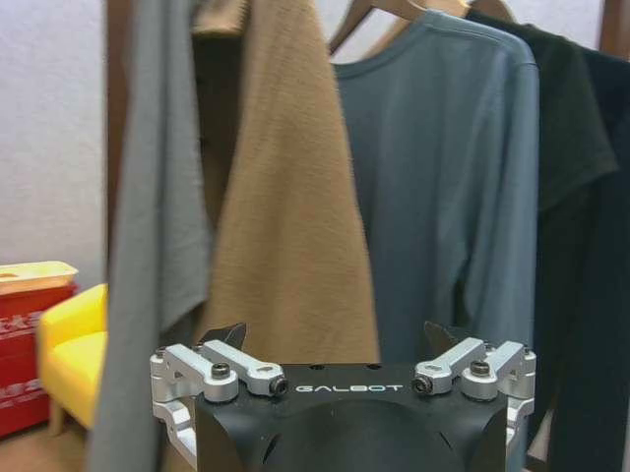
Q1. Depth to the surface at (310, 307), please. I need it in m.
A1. It's about 0.281 meters away.

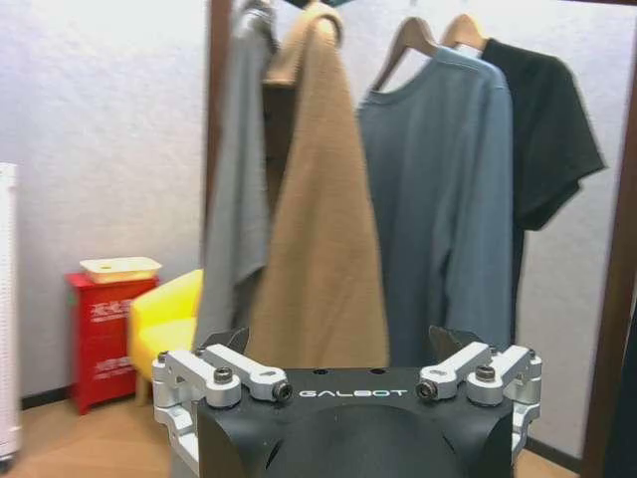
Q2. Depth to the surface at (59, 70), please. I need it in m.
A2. It's about 1.631 meters away.

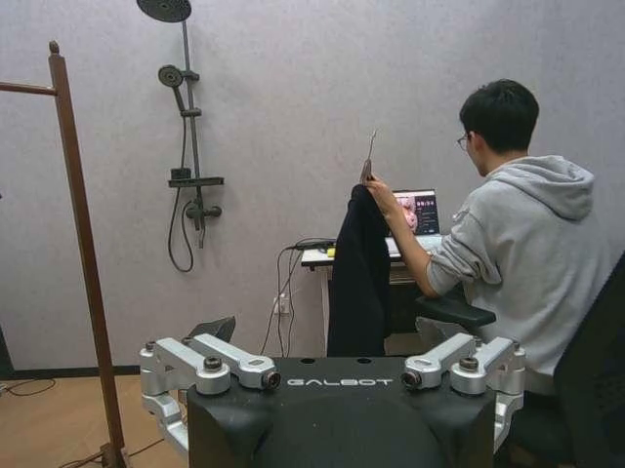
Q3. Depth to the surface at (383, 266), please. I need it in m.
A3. It's about 1.088 meters away.

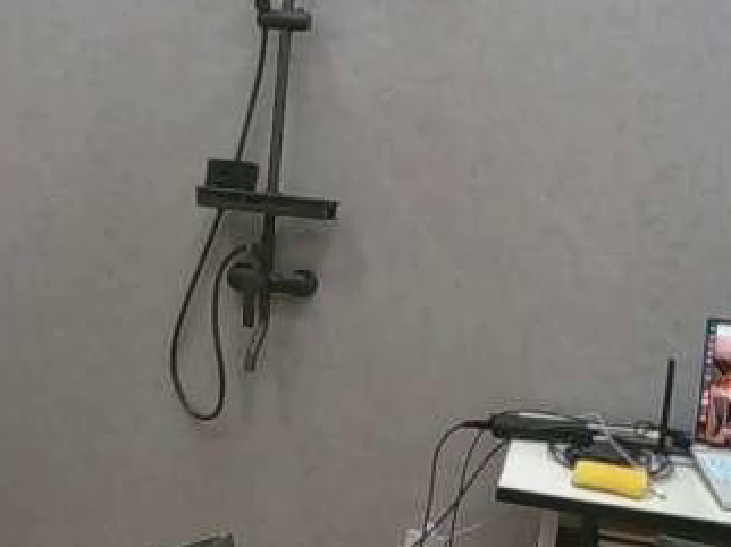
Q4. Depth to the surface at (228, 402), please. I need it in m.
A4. It's about 1.949 meters away.

